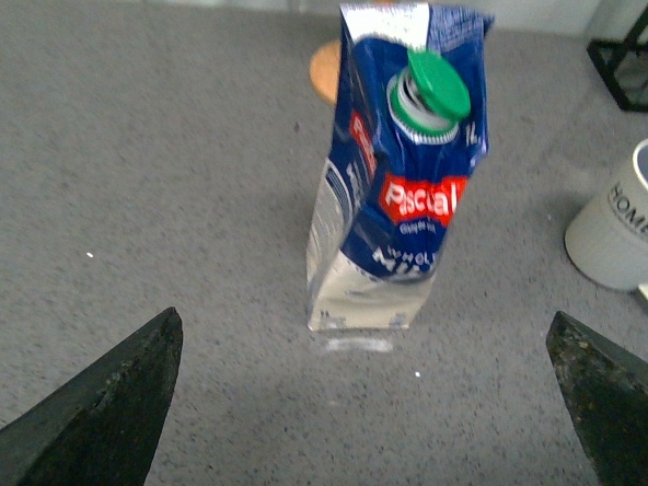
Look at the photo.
Would pixel (322,343) be farther from the viewpoint than pixel (193,81)?
A. No
B. Yes
A. No
Tell me whether pixel (201,400) is closer to the camera than pixel (114,396).
A. Yes
B. No
B. No
Work out which of pixel (319,312) and pixel (490,199) is closer to the camera.
A. pixel (319,312)
B. pixel (490,199)
A. pixel (319,312)
Give me the range from the camera to pixel (300,264).
A. 61.7cm
B. 19.1cm
C. 34.3cm
C. 34.3cm
